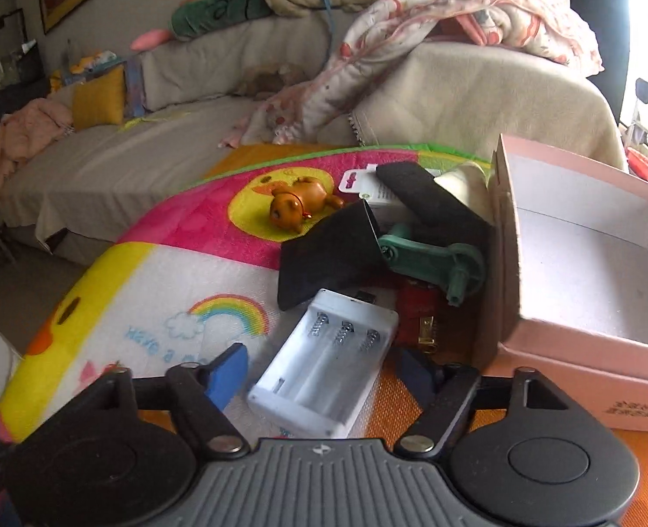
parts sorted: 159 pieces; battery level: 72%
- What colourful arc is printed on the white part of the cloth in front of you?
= Rainbow
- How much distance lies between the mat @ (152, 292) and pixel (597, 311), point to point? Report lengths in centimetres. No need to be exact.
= 31
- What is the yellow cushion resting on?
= The sofa
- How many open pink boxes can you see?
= There is one open pink box.
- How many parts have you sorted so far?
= I have sorted 159 pieces so far.
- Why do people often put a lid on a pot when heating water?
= A lid keeps the heat in, so the water boils faster.
